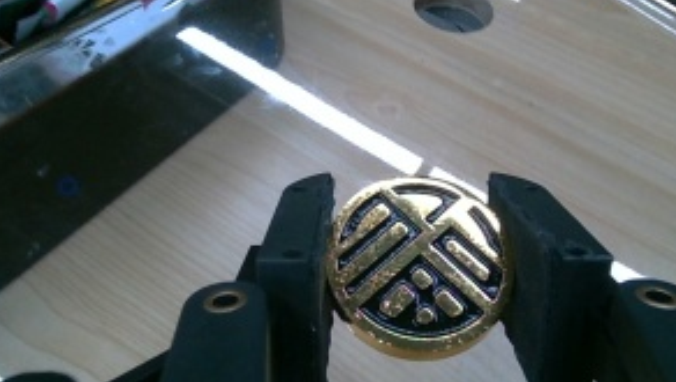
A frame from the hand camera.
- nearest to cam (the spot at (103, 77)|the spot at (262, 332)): the spot at (262, 332)
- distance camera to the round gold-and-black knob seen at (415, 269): 8 cm
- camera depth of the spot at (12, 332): 19 cm
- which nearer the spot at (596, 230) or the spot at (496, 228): the spot at (496, 228)
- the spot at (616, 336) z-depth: 7 cm
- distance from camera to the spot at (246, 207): 22 cm
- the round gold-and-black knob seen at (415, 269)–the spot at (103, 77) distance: 15 cm
